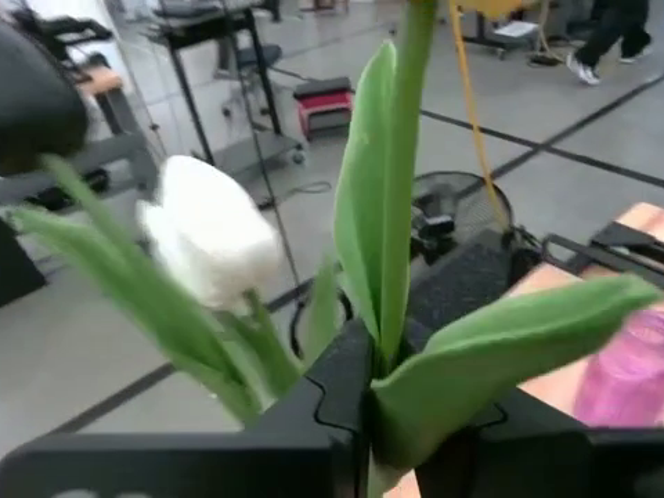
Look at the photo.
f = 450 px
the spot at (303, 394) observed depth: 6.7cm
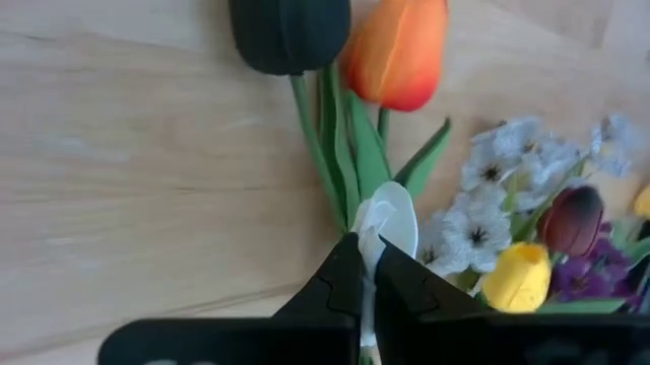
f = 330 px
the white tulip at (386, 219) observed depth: 11.0cm
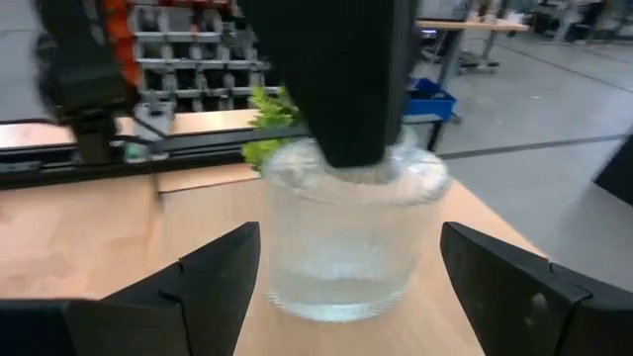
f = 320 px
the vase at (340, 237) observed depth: 11.3cm
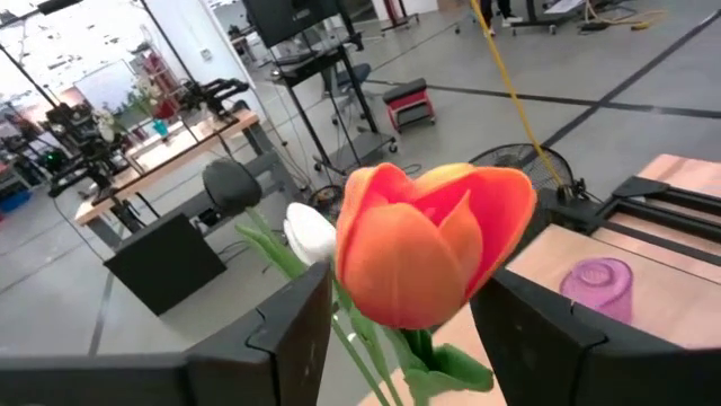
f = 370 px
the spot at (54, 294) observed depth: 335.5cm
